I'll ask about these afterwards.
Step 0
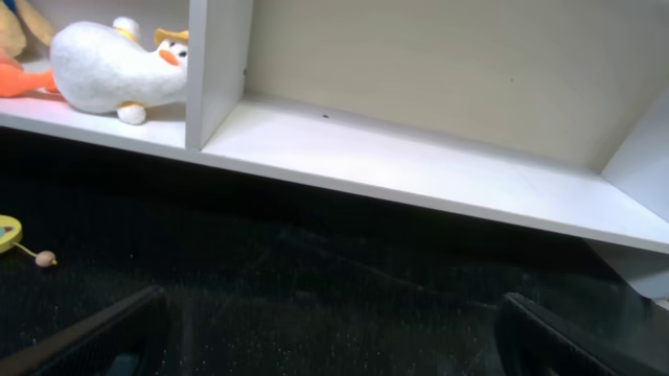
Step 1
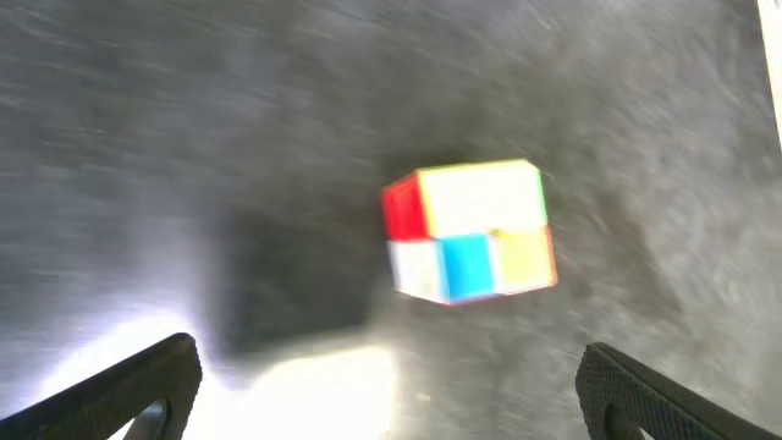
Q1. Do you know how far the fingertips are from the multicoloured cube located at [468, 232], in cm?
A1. 7.0 cm

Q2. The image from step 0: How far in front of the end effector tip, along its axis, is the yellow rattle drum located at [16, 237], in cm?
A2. 14.4 cm

